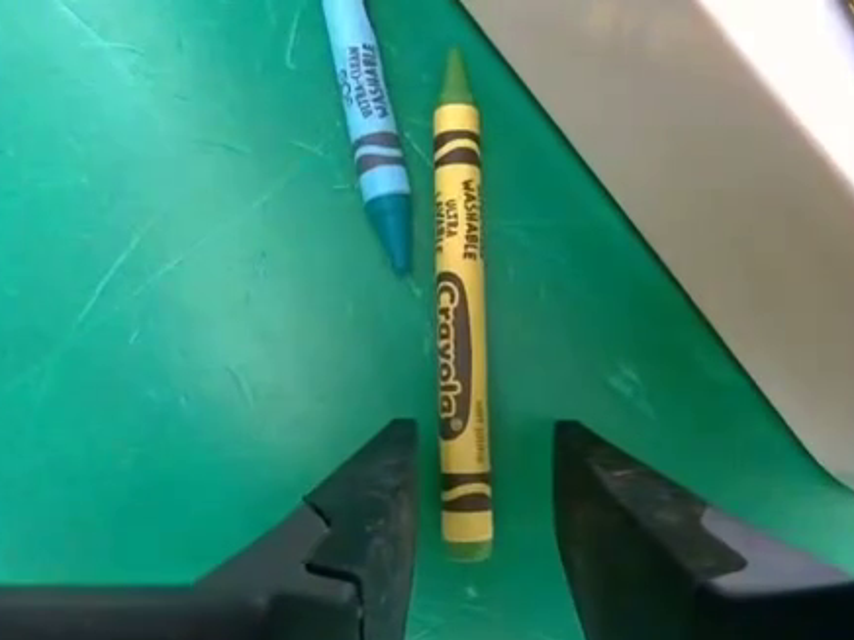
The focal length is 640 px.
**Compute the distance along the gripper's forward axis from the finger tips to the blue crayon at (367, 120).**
2.5 centimeters.

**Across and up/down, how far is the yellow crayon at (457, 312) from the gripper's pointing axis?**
0.7 centimeters to the left, 2.3 centimeters up.

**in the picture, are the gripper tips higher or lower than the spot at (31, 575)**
Higher.

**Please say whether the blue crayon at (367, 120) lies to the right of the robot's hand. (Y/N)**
N.

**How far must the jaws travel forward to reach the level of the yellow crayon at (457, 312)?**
0.8 centimeters.

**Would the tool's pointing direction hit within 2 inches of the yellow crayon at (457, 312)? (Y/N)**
Y.

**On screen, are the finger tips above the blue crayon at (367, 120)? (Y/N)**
N.

